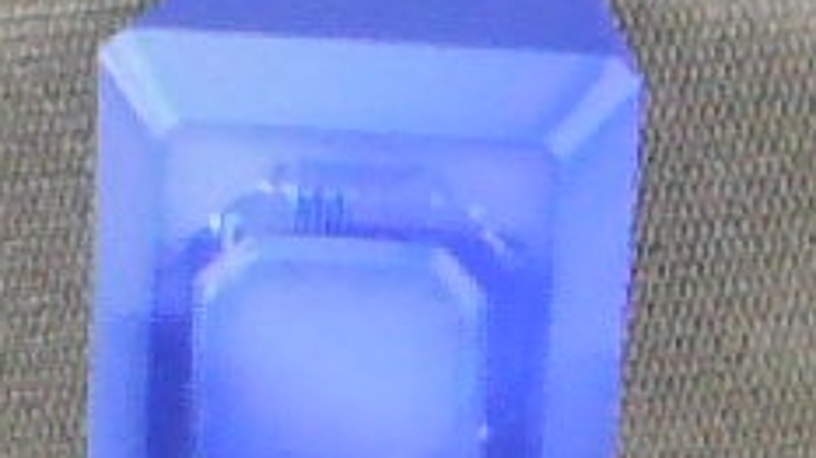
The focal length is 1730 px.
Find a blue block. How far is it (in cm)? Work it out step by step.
Pixel: (365, 152)
Endpoints: (101, 236), (629, 265)
Apparent span = √((629 − 101)² + (265 − 236)²) = 529 px
Real span ≈ 4.5 cm
Depth = focal length × real span ÷ apparent span = 1730 × 4.5 ÷ 529 = 14.7 cm
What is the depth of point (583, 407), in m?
0.150
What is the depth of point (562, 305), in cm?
14.8
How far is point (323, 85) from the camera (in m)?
0.145
